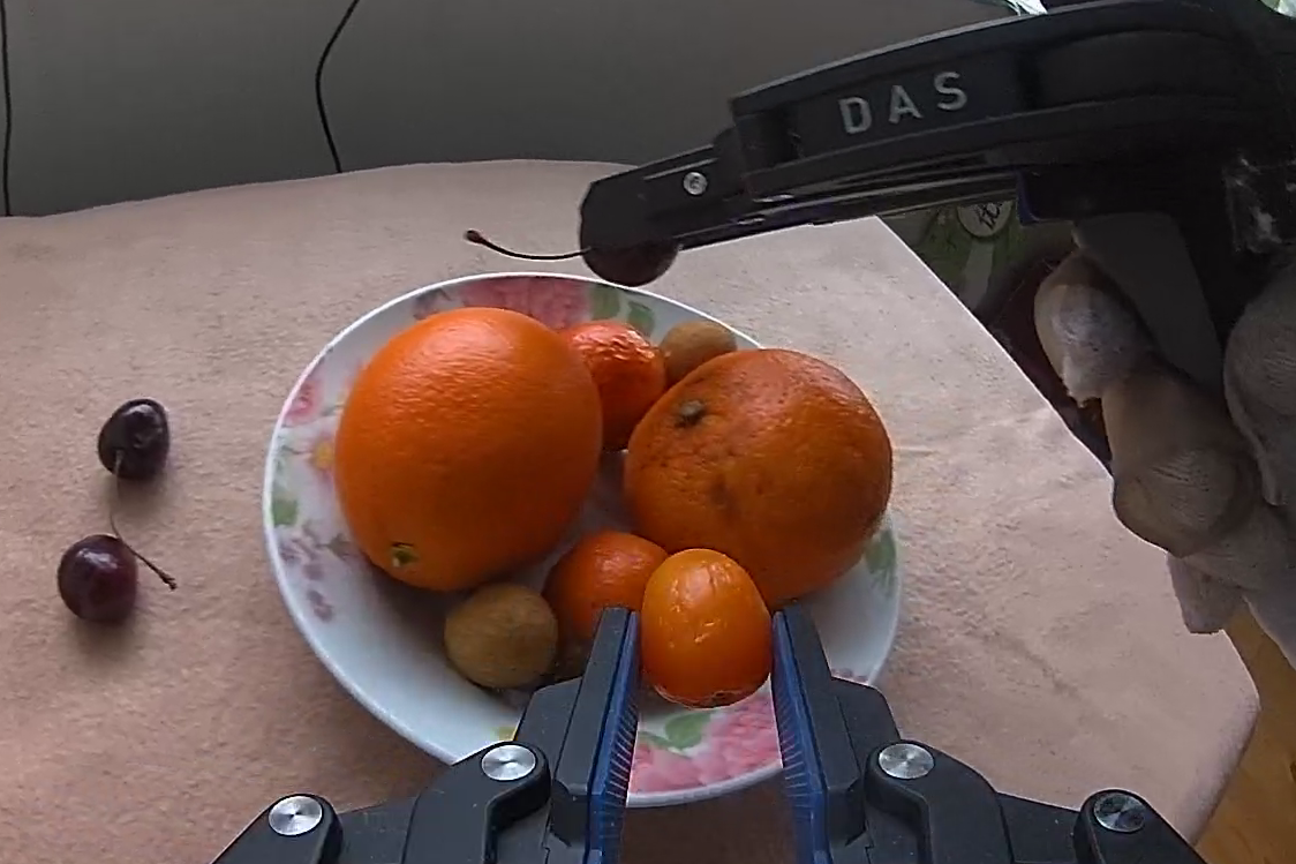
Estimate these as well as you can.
The physical width of the kumquat located at (705, 626) comes out to 23 millimetres.
